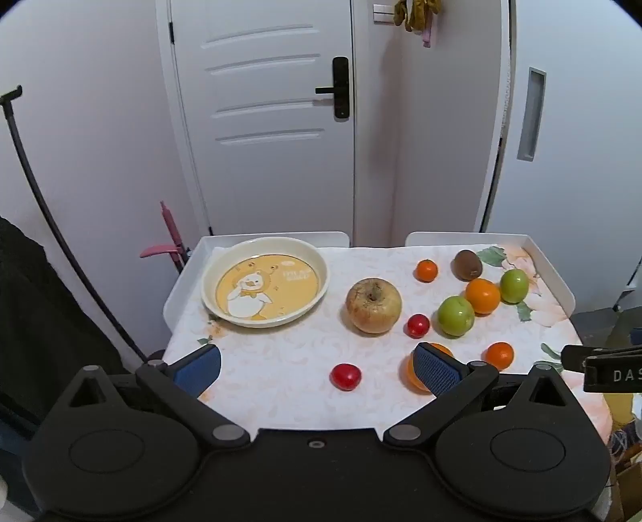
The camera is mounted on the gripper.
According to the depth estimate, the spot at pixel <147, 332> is 100.1 cm from the camera.
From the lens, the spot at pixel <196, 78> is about 99.9 cm away.
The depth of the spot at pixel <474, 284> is 39.8 cm.
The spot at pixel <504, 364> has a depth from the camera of 31.0 cm.
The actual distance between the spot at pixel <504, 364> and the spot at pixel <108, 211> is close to 106.6 cm.
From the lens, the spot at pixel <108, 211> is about 77.3 cm away.
